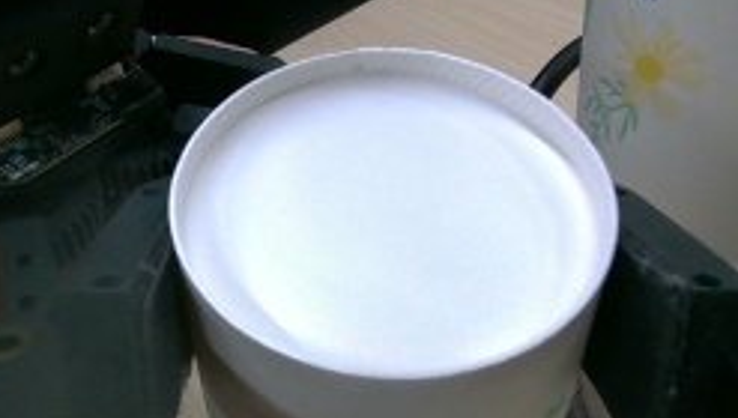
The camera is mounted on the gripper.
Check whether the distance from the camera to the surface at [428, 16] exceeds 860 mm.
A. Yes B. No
B. No
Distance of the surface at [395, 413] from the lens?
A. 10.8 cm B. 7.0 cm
B. 7.0 cm
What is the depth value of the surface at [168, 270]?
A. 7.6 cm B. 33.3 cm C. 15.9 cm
A. 7.6 cm
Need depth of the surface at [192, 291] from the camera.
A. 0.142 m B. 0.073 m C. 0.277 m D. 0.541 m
B. 0.073 m
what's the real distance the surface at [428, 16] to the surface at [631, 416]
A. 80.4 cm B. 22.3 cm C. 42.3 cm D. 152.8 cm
C. 42.3 cm
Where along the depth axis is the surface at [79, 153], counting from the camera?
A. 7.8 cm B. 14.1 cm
B. 14.1 cm
